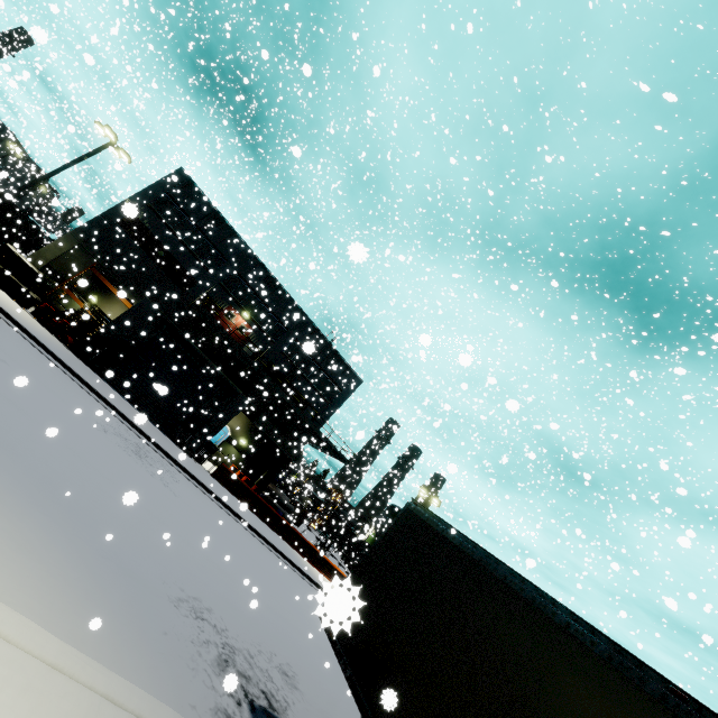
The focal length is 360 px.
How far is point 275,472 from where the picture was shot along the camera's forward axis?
107ft

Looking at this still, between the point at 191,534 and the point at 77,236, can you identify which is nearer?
the point at 191,534

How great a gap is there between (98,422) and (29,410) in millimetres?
4487

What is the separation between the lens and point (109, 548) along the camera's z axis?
6949 millimetres

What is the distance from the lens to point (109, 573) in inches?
246

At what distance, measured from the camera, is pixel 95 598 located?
5.47 metres

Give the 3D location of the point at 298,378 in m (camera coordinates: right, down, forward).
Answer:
(-5.71, 1.87, 34.12)

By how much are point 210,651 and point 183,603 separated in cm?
118

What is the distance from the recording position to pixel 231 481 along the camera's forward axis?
921 inches

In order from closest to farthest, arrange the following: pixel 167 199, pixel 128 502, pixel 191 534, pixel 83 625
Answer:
pixel 128 502 < pixel 83 625 < pixel 191 534 < pixel 167 199

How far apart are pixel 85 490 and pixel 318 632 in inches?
410

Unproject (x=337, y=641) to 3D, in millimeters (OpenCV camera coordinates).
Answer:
(-376, 4854, 6176)

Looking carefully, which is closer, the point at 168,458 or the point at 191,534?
the point at 191,534

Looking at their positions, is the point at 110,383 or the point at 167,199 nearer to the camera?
the point at 110,383

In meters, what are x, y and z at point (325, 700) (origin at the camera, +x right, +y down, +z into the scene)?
(-0.84, 8.65, 9.09)

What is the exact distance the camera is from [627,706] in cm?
351

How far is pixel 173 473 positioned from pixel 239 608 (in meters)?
8.78

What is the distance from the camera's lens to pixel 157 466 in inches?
603

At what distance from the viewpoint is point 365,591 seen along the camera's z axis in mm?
6625

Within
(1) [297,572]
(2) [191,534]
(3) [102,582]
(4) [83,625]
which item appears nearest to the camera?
(4) [83,625]

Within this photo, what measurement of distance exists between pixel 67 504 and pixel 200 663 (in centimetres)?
393

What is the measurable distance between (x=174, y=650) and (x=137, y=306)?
65.7 feet

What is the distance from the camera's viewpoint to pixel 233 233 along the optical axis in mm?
31953
